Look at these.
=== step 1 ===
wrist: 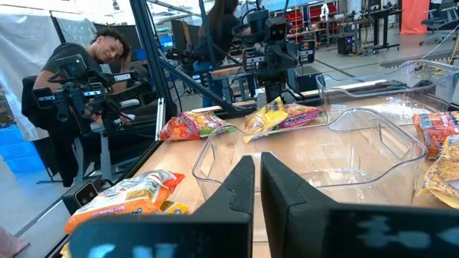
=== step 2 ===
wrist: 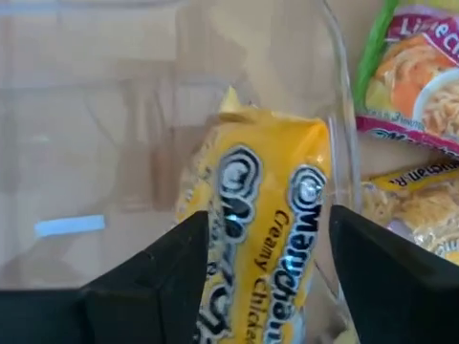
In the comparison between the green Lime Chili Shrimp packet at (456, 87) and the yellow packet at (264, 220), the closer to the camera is the yellow packet.
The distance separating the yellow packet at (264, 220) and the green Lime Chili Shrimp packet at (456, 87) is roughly 136 millimeters.
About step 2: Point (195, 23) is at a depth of 178 millimeters.
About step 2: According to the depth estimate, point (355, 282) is 87 millimeters from the camera.
